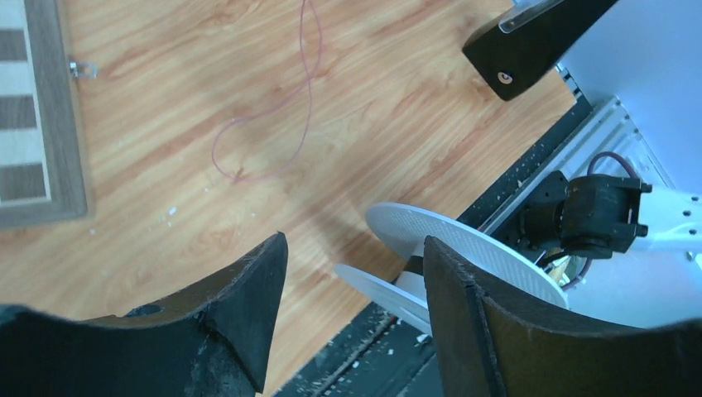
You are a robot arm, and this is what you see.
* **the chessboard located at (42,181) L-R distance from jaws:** 26.9 cm to the left.
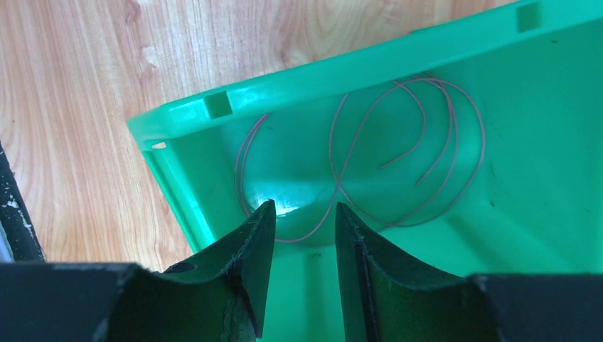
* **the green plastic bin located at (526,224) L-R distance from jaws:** 11.1 cm to the right.
